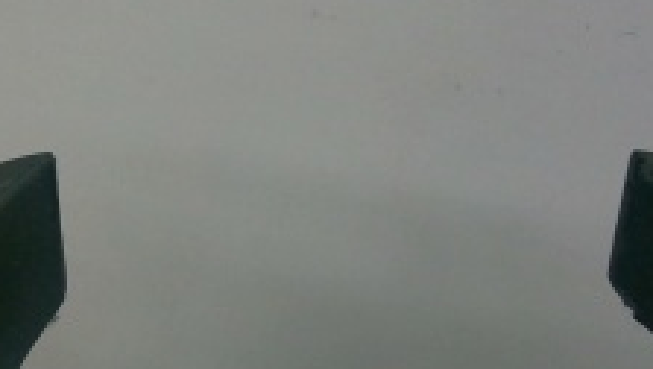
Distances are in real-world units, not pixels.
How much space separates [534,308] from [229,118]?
0.10 m

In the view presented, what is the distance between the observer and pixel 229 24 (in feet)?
0.67

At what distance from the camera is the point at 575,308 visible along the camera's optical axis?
0.16 meters

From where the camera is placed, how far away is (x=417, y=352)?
151 millimetres

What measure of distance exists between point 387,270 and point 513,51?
0.09m

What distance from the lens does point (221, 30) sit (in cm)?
20.4

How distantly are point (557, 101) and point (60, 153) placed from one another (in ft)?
0.48

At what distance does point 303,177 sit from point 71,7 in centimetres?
10.6

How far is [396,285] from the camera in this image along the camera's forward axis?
0.524 ft

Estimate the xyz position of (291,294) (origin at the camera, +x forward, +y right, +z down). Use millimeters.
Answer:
(158, -9, 27)

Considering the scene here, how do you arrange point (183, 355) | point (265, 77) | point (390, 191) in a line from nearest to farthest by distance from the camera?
1. point (183, 355)
2. point (390, 191)
3. point (265, 77)

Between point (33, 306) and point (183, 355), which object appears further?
point (183, 355)

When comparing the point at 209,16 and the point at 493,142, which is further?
the point at 209,16

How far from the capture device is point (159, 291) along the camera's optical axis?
0.516 ft

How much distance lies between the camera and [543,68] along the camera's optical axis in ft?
0.65

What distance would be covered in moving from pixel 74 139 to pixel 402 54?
10.3cm

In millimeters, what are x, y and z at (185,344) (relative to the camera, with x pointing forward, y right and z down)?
(151, -33, 38)

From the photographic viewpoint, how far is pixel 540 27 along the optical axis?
8.10 inches

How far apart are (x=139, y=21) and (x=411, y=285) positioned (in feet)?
0.41

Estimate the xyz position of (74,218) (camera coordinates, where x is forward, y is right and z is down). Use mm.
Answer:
(168, -68, 9)

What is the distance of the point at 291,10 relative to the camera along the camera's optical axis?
0.687 feet

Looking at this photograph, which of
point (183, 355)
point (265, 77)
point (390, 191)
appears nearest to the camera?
point (183, 355)

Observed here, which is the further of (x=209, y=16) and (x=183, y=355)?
(x=209, y=16)
